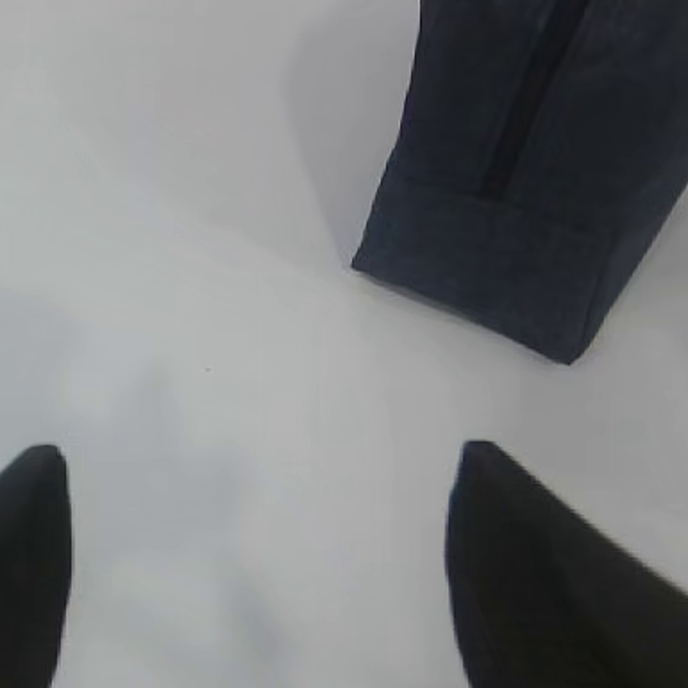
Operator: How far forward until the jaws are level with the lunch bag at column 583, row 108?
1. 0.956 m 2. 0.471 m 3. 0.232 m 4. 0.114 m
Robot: 3.
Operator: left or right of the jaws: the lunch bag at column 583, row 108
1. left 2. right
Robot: 2.
